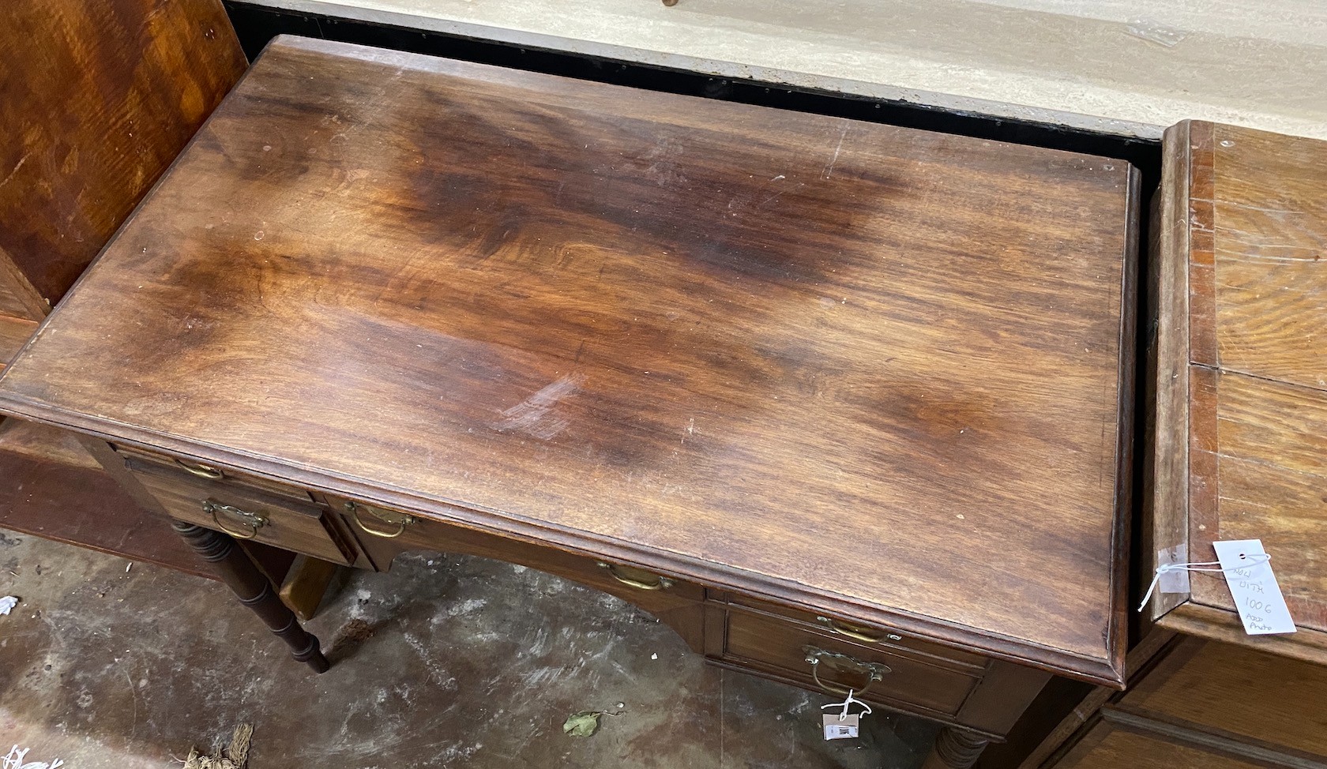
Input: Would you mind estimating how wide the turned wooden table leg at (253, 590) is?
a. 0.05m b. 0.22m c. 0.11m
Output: a.
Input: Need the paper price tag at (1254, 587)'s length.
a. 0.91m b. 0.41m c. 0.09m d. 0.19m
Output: c.
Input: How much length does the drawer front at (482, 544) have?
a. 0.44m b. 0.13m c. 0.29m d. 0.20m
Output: a.
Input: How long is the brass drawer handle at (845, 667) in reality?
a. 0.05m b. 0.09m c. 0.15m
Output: b.
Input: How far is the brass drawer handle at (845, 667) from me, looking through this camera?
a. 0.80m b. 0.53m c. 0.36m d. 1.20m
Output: d.
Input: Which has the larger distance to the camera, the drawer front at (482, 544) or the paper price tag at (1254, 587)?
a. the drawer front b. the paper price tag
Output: a.
